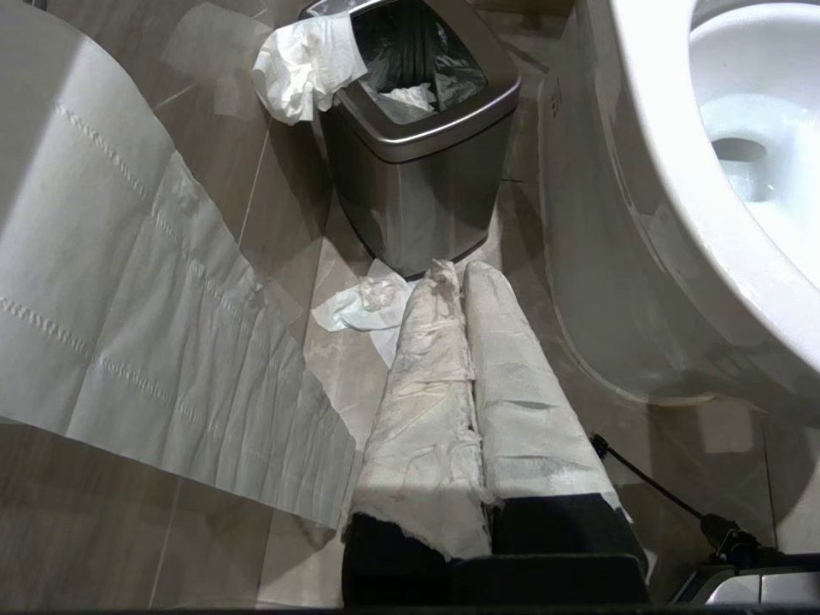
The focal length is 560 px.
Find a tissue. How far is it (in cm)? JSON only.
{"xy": [308, 62], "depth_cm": 55.6}
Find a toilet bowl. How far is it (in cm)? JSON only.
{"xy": [745, 122], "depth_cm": 57.9}
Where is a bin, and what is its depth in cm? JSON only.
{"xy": [415, 159], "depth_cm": 55.5}
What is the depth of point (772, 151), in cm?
58.2
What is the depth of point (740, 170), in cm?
60.0
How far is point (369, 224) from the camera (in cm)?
72.3
